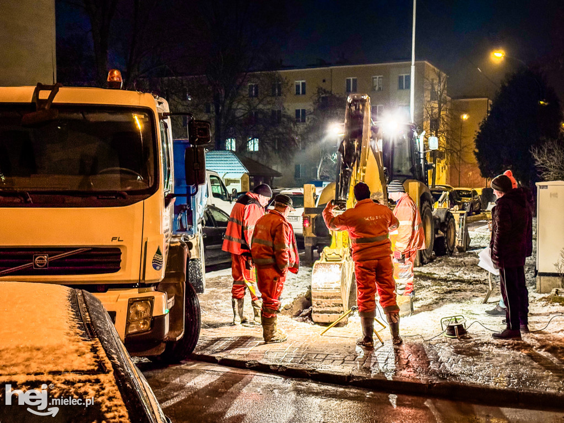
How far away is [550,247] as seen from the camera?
9203 millimetres

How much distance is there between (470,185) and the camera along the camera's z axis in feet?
208

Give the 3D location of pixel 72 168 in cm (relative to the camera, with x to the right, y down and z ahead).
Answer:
(-184, -37, 526)

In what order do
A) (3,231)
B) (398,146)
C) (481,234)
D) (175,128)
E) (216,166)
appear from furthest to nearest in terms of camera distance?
(175,128), (216,166), (481,234), (398,146), (3,231)

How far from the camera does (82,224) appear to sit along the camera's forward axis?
4977 millimetres

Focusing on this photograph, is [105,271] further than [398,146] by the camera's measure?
No

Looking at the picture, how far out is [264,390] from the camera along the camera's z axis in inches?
221

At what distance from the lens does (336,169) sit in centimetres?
1359

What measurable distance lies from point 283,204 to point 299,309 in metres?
2.56

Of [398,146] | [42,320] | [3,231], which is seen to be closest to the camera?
[42,320]

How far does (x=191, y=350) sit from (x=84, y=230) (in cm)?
224

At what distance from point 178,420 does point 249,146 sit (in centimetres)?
4614

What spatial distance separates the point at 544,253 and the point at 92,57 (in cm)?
2078

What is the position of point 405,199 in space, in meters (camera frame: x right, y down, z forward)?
(1.76, -0.17, 8.54)

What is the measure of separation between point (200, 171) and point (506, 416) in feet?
11.5

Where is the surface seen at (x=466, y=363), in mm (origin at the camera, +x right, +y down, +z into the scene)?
(1859, 1526, 6039)

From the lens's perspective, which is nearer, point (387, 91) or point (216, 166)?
point (216, 166)

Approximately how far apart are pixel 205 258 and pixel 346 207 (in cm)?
584

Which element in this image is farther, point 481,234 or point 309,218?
point 481,234

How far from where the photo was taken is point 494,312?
8484 mm

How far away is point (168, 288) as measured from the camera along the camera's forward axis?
568cm

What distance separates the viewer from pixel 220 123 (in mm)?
37938

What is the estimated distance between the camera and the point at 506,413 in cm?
502
